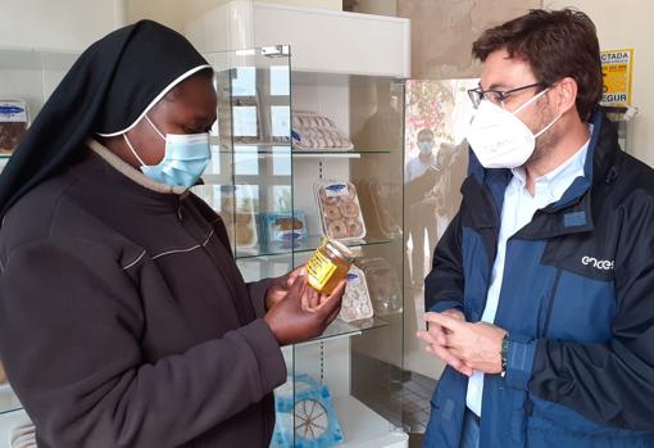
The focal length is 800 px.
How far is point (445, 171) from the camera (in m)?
3.041
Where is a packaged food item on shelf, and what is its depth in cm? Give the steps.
Pixel: (239, 215)
Edge pixels: (232, 185), (248, 248)
Apparent size = √((248 − 232)² + (248 − 185)²) = 65 px
Physical size ≈ 19.2 cm
Distance = focal length × physical size ÷ apparent size = 800 × 19.2 ÷ 65 = 236.3 cm
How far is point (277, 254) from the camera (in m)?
2.409
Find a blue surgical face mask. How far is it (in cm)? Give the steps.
Pixel: (178, 158)
Edge pixels: (141, 163), (210, 153)
Apparent size = √((210 − 141)² + (163 − 153)²) = 70 px
Physical size ≈ 13.3 cm
Distance = focal length × physical size ÷ apparent size = 800 × 13.3 ÷ 70 = 152.0 cm
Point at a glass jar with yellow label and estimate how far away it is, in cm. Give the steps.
Pixel: (328, 266)
Edge pixels: (317, 290), (341, 243)
Apparent size = √((341 − 317)² + (290 − 243)²) = 53 px
Physical size ≈ 9.9 cm
Distance = focal length × physical size ÷ apparent size = 800 × 9.9 ÷ 53 = 149.4 cm
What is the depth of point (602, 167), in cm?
165.1
